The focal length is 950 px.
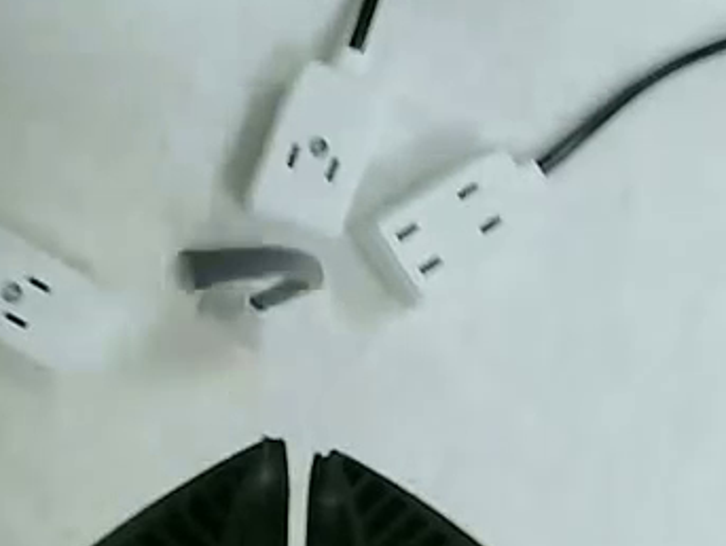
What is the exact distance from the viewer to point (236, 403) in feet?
0.960

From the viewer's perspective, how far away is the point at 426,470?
0.294m

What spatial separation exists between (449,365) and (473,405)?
0.015 meters

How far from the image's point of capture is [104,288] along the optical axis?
295mm

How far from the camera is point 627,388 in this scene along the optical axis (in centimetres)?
30.1

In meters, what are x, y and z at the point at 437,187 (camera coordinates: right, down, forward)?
(0.022, -0.025, 0.288)

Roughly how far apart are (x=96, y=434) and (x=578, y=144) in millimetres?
176

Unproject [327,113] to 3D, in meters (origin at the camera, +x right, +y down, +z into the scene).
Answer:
(-0.011, -0.048, 0.291)

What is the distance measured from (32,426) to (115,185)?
0.079m

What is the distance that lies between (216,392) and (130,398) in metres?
0.027

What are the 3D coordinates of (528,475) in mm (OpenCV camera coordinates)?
(52, 63, 296)

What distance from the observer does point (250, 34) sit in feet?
1.012

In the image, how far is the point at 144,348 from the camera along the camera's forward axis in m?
0.293

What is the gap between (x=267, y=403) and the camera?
0.962 feet

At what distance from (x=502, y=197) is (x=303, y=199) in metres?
0.059

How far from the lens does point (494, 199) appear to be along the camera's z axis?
287 millimetres

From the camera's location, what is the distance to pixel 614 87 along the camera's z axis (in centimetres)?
31.3
